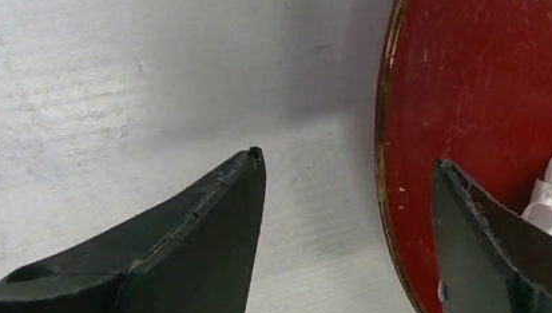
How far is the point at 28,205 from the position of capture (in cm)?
18.4

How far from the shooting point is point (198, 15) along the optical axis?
16.3 centimetres

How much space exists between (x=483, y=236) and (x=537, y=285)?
22 mm

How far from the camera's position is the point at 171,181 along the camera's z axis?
18.7 cm

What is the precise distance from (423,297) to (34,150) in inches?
5.05

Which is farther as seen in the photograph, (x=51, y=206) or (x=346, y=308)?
(x=346, y=308)

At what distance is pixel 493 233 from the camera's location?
0.09 meters

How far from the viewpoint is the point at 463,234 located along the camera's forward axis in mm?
94

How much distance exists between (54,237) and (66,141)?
3.4 centimetres

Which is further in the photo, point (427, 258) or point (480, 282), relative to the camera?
point (427, 258)

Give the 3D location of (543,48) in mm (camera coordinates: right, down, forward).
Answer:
(86, -34, 174)

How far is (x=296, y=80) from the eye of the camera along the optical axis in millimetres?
175

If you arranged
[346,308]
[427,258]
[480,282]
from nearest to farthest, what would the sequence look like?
[480,282], [427,258], [346,308]

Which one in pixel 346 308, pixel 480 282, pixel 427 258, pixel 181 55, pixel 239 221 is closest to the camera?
pixel 480 282

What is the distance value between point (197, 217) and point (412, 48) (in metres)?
0.09

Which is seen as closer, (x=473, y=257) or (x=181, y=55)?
(x=473, y=257)

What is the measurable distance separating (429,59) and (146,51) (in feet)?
0.27

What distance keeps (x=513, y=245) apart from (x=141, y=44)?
0.384ft

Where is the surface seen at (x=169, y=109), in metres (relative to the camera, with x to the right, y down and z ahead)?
(-0.030, -0.014, 0.175)

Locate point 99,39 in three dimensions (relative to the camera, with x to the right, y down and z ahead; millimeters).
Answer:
(-47, -32, 163)

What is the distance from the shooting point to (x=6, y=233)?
188mm

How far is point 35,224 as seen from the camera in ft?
0.62

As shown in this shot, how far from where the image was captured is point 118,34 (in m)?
0.16
